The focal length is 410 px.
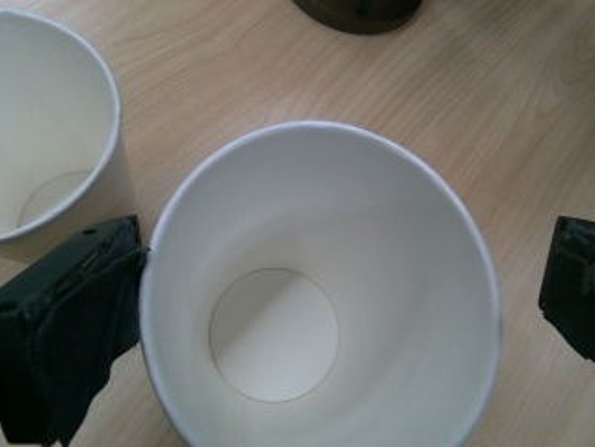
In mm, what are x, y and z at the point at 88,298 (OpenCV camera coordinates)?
(-34, 12, 66)

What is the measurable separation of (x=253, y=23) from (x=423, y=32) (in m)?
0.121

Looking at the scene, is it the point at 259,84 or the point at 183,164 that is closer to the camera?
the point at 183,164

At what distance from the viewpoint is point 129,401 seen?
0.173 m

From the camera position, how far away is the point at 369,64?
0.267 metres

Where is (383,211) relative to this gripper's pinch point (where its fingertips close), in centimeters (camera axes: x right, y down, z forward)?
(1.5, -0.6, 1.0)

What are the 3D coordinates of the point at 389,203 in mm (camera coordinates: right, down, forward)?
(27, -6, 117)

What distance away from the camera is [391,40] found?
279 millimetres

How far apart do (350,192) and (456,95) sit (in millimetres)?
190

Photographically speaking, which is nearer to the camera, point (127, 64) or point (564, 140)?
point (127, 64)

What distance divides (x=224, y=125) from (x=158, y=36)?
0.073m

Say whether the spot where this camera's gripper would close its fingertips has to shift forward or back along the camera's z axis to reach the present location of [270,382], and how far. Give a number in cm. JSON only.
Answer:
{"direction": "forward", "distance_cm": 7.1}

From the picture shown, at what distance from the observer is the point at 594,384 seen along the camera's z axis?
214 mm

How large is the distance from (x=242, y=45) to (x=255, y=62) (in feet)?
0.049

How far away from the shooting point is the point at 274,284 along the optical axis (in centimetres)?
19.7

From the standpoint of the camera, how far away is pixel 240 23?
26.1 centimetres

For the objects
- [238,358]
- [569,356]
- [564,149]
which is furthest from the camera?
[564,149]

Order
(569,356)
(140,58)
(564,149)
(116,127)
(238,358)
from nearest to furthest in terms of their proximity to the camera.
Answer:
(116,127) < (238,358) < (569,356) < (140,58) < (564,149)

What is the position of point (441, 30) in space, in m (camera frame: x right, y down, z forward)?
(0.105, -0.140, 0.291)

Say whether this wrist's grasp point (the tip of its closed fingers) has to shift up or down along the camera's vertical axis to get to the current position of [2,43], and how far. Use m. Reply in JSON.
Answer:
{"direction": "up", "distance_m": 0.062}

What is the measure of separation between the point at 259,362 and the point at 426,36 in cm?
24.7

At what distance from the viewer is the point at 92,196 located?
0.117 metres

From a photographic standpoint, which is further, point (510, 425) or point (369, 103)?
point (369, 103)

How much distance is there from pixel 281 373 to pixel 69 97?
14.4 centimetres

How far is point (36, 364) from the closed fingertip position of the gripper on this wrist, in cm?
7.5

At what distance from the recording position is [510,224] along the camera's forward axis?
241 millimetres

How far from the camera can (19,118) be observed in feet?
0.519
